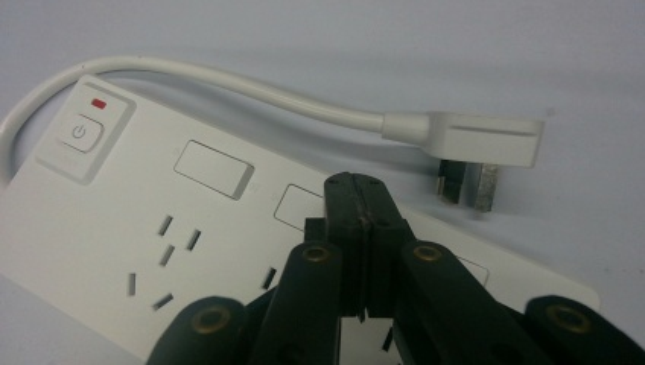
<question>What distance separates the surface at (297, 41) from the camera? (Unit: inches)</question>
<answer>about 6.4in</answer>
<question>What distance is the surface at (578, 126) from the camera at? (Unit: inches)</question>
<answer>about 5.4in</answer>
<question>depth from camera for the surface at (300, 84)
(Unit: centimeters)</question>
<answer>about 15.7cm</answer>
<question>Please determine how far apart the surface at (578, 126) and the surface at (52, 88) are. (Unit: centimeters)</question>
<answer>about 24.7cm</answer>
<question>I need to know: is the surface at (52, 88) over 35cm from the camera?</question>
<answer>no</answer>
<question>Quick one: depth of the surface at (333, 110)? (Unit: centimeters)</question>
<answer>about 13.0cm</answer>
